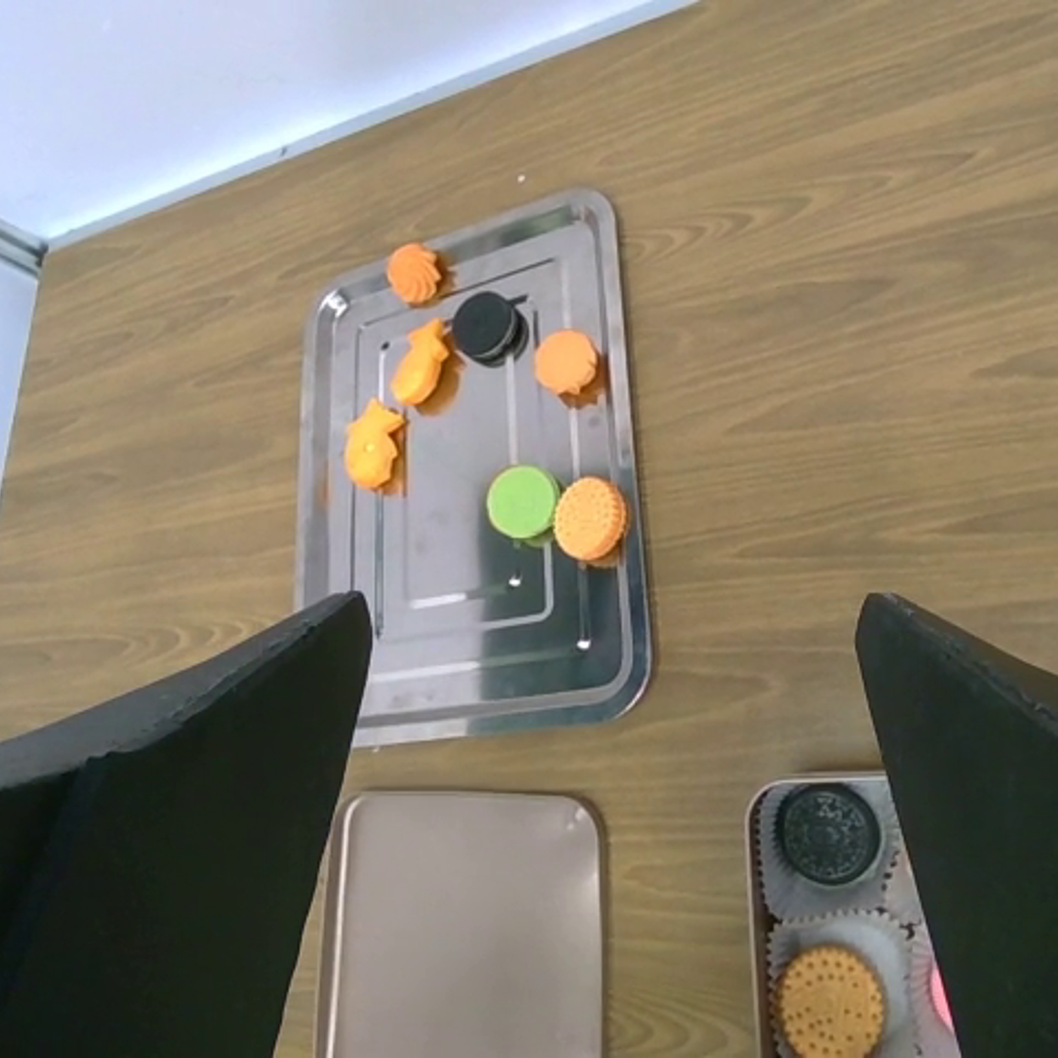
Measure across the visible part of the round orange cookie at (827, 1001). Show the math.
Physical span ≈ 4.9 cm
Opposite edges: (776, 1001), (884, 1001)
Span in pixels = 884 − 776 = 108 px
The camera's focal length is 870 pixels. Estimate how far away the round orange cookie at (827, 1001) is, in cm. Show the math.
Distance from the camera = focal length × physical span / span in pixels = 870 × 4.9 / 108 = 39.5 cm
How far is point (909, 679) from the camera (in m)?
0.127
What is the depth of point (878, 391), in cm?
46.8
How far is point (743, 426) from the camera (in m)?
0.497
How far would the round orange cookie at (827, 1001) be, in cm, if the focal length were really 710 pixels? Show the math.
Distance from the camera = focal length × physical span / span in pixels = 710 × 4.9 / 108 = 32.2 cm
